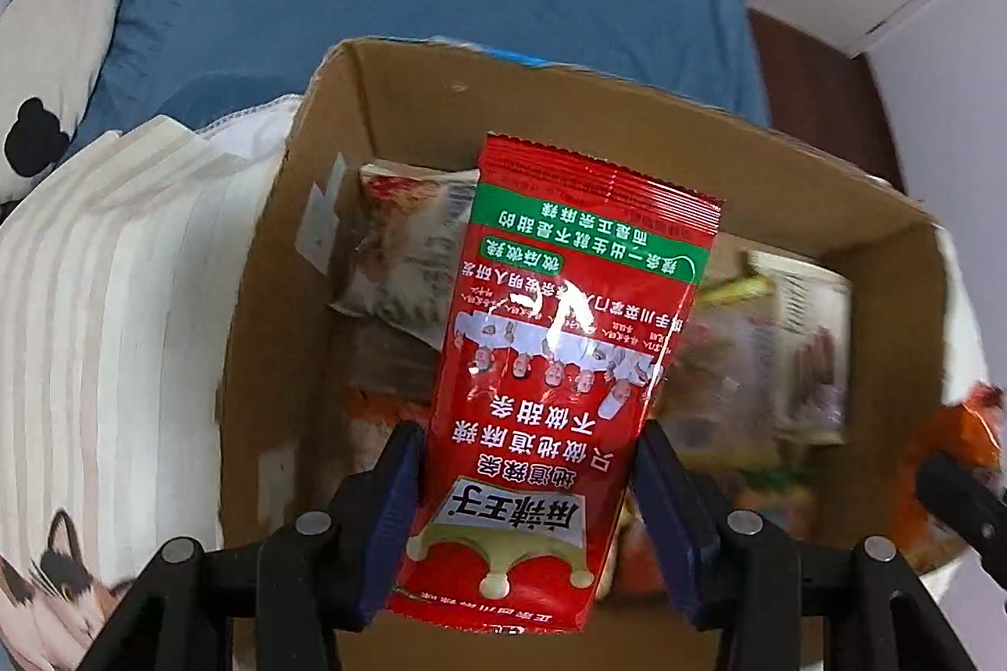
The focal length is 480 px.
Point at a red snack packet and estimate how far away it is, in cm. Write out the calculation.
Pixel: (583, 258)
Edges: (439, 371), (642, 424)
Size in the image = sqrt((642 - 439)^2 + (424 - 371)^2) = 210 px
True size ≈ 4.8 cm
Depth = focal length * true size / size in the image = 480 * 4.8 / 210 = 11.0 cm
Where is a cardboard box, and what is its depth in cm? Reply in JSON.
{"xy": [410, 103], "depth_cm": 20.2}
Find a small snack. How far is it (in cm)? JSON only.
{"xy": [414, 208], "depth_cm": 22.4}
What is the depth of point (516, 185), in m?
0.099
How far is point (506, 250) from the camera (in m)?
0.101
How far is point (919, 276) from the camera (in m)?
0.212
